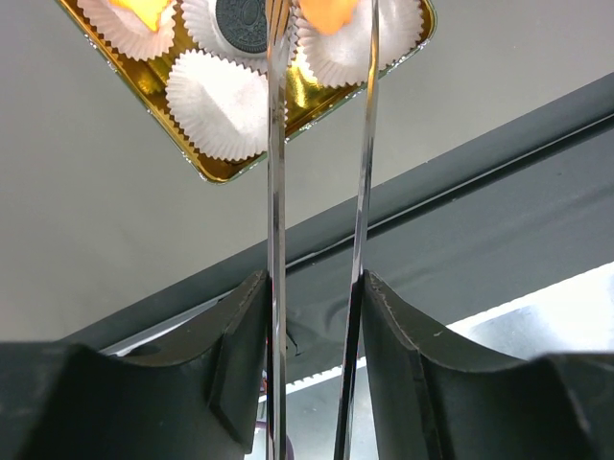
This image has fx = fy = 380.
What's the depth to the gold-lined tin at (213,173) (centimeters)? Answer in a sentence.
From where the picture was taken, the gold-lined tin at (213,173) is about 25.3 cm away.
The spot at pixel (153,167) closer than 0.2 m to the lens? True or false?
false
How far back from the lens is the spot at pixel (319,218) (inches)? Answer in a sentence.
Relative to the camera, the spot at pixel (319,218) sits at a depth of 12.6 in.
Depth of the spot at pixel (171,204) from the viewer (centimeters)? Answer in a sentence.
The camera is separated from the spot at pixel (171,204) by 31.5 cm.
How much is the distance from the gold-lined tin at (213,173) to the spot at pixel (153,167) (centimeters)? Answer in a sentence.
distance from the gold-lined tin at (213,173) to the spot at pixel (153,167) is roughly 7.9 cm
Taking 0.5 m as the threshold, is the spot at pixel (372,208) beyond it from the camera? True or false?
false
